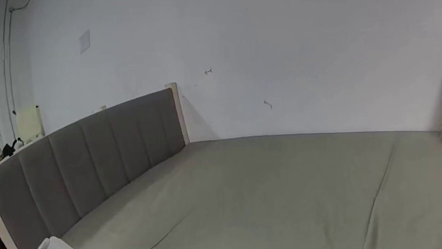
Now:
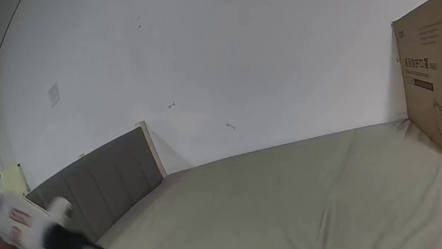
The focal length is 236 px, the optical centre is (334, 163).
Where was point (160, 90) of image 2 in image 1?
[198, 54]
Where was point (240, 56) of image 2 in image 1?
[291, 34]
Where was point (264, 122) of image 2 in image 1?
[303, 106]
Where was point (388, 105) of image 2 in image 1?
[434, 114]
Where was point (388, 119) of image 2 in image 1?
[431, 128]
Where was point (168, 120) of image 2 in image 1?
[201, 87]
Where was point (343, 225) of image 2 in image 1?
[391, 237]
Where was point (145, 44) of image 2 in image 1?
[190, 4]
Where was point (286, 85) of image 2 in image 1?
[334, 73]
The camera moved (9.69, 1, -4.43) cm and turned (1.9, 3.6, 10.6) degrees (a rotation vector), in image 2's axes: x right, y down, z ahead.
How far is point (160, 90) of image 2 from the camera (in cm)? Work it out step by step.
Same point in image 1: (198, 54)
Lens distortion: too large to triangulate
Depth ≈ 107.6 cm
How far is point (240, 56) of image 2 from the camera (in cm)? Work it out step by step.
Same point in image 1: (291, 34)
Lens distortion: too large to triangulate
Depth ≈ 103.9 cm
